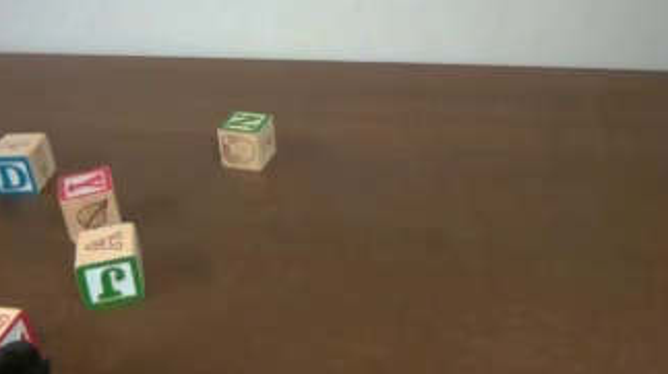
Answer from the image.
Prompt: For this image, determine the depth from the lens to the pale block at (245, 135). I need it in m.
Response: ~0.458 m

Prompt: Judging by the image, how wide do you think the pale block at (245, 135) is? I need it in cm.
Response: ~4.0 cm

